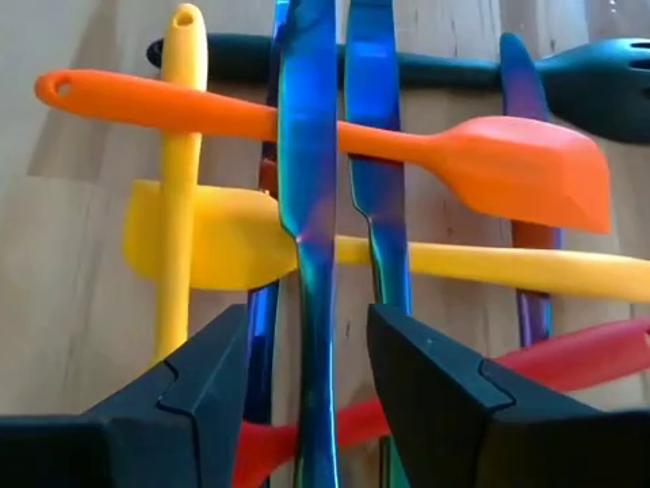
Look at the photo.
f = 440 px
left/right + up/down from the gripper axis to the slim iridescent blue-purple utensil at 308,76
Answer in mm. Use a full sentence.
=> Aligning the claw with the slim iridescent blue-purple utensil at 308,76 in gripper coordinates takes 2 millimeters right and 57 millimeters up.
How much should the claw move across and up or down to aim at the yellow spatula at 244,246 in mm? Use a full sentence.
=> To face the yellow spatula at 244,246 head-on, the hand should translate 20 millimeters left and 0 millimeters up.
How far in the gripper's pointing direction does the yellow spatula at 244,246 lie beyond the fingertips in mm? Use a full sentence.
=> Along the tool axis, the yellow spatula at 244,246 sits beyond the tool tip by 49 millimeters.
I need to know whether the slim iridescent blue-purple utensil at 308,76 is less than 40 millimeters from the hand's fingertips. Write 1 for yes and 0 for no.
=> 0
